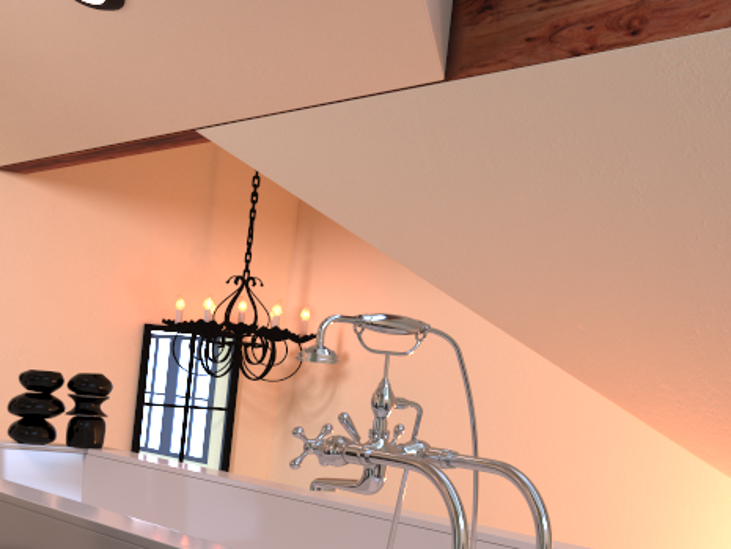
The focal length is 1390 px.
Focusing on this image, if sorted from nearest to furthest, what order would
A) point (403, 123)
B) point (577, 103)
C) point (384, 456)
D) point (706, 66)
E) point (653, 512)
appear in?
point (384, 456) → point (706, 66) → point (577, 103) → point (403, 123) → point (653, 512)

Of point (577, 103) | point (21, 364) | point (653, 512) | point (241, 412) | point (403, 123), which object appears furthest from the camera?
point (241, 412)

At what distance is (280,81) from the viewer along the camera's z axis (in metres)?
3.40

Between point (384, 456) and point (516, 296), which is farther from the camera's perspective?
point (516, 296)

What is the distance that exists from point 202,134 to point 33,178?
1544 millimetres

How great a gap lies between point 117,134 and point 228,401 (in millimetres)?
1755

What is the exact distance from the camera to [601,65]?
8.77 ft

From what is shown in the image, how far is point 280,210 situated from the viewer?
585cm

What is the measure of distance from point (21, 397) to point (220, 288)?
2.02m

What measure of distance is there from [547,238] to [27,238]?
270 cm

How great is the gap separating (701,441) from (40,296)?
2.93 m

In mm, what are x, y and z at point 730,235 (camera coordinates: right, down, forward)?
(685, -72, 2656)

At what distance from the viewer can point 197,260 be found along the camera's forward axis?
5607mm

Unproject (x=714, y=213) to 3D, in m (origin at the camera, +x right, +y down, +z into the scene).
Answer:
(0.66, -0.11, 2.66)

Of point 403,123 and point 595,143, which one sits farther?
point 403,123

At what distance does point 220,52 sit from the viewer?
3431 millimetres

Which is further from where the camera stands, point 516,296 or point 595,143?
point 516,296

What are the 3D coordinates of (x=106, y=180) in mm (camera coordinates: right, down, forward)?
(-998, -360, 5380)

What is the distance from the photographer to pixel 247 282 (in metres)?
5.32

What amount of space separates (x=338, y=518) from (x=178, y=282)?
2883 millimetres

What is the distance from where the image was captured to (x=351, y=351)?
5.45m

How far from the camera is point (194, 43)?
3.46m

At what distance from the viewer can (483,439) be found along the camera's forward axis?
187 inches
